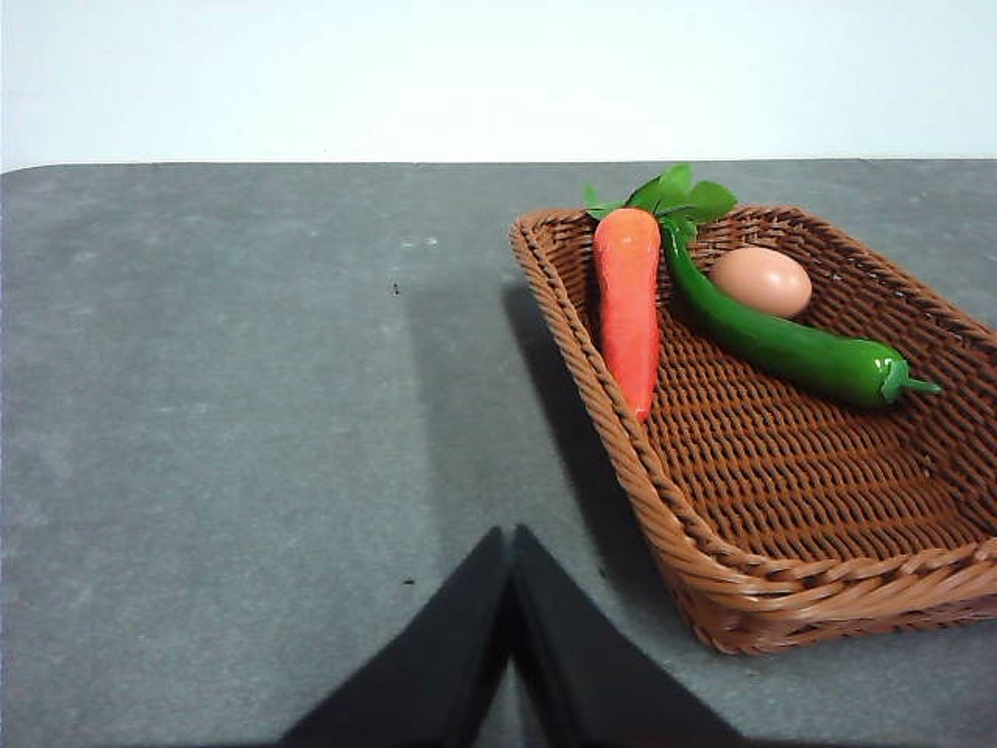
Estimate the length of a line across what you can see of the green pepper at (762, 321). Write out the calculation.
Real size: about 14.8 cm
Opposite edges: (668, 266), (896, 400)
Size in the image = sqrt((896 - 668)^2 + (400 - 266)^2) = 264 px
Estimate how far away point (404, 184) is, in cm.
67.1
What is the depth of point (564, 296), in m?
0.340
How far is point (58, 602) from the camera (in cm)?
25.9
